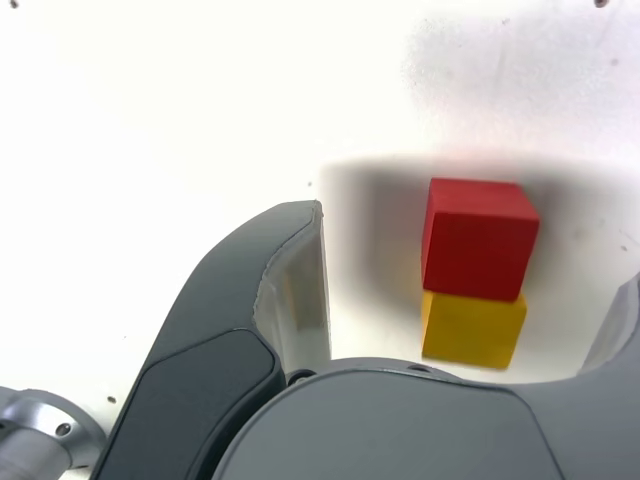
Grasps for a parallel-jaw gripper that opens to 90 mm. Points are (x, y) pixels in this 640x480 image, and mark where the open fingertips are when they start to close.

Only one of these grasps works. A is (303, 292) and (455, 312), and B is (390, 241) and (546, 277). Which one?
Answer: B

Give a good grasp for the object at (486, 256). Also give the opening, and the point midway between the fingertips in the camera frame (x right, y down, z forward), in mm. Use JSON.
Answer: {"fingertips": [[398, 256], [539, 269]], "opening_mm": 67, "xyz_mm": [75, 11, 194]}

